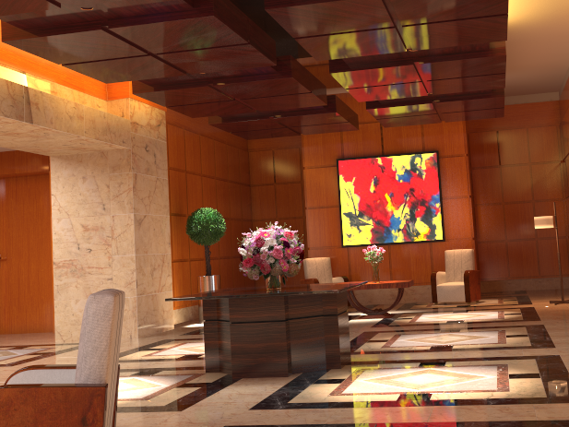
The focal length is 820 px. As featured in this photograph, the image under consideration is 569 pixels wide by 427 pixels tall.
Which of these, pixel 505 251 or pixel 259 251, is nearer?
pixel 259 251

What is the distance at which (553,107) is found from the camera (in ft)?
56.2

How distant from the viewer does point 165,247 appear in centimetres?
1304

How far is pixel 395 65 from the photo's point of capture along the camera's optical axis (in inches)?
389

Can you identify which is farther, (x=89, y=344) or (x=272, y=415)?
(x=272, y=415)

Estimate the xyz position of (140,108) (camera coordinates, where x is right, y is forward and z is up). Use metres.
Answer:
(-2.17, 12.43, 1.59)

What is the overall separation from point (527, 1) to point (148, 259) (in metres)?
6.55

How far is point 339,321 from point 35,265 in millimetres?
8094

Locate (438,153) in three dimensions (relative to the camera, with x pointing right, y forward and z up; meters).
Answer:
(2.95, 15.47, 1.15)

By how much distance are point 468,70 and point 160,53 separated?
4.00m

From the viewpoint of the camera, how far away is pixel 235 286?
17.3 m

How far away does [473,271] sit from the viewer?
14468 mm

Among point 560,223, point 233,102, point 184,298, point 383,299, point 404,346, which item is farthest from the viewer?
point 560,223

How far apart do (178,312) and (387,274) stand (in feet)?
13.4

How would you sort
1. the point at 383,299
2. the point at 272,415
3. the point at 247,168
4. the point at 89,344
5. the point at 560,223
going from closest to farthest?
1. the point at 89,344
2. the point at 272,415
3. the point at 383,299
4. the point at 560,223
5. the point at 247,168

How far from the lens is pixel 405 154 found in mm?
15630

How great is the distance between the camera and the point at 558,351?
7.73 m

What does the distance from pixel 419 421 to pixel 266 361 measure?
8.11ft

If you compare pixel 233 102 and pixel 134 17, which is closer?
pixel 134 17

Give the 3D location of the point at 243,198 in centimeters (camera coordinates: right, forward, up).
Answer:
(-91, 1816, 33)

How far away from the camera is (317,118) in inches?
532

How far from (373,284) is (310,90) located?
332 cm

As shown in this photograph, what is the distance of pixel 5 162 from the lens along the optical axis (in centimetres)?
1405
